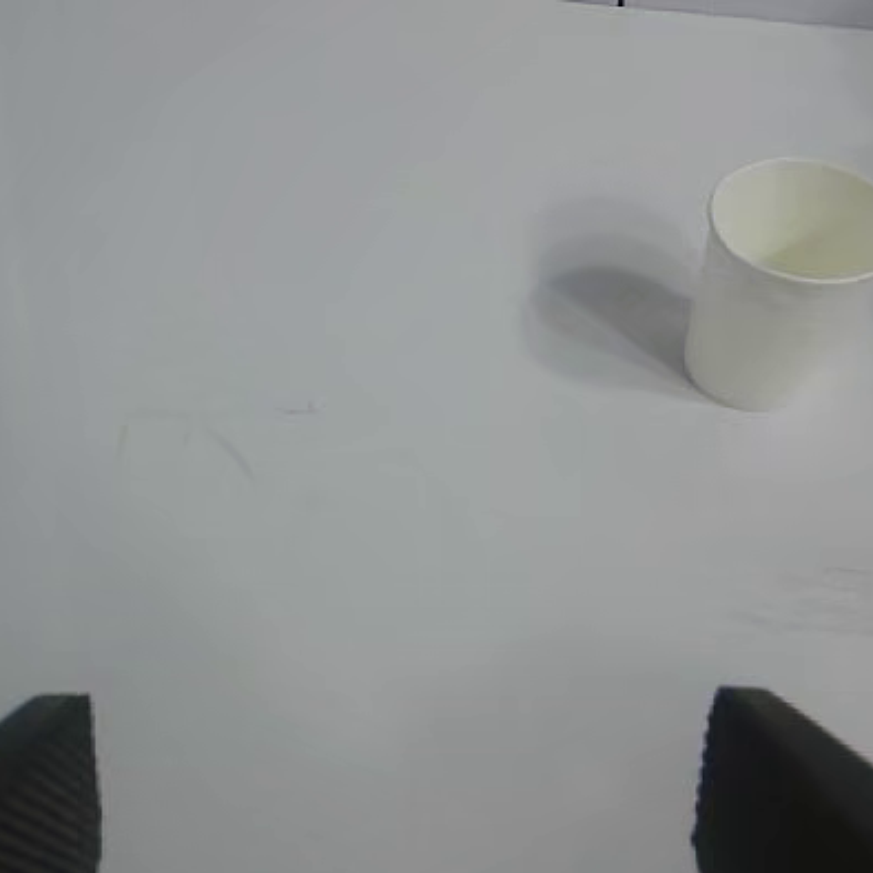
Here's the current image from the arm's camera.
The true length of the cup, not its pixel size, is 100 millimeters.
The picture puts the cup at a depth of 464 millimeters.
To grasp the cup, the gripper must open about 66 millimeters.
